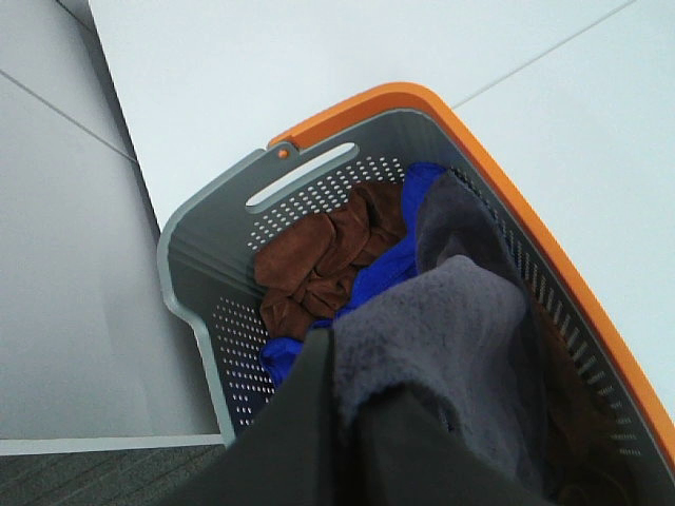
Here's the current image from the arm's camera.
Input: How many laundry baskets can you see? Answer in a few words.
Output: Just one basket.
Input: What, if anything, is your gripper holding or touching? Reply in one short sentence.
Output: My gripper seems to be holding a dark grey cloth.
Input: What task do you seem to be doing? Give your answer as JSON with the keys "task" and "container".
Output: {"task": "moving cloths into or out of a basket", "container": "grey basket with an orange rim"}
Input: How far is the blue cloth located at <390, 269> from me, looking through this camera? Answer in a sentence.
Output: The depth of the blue cloth located at <390, 269> is 499 mm.
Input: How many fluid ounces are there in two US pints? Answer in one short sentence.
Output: Two US pints make 32 US fluid ounces.
Input: How far away does point <652, 83> sit from the point where this was shot? Answer in a sentence.
Output: The scene depth at point <652, 83> is 535 mm.
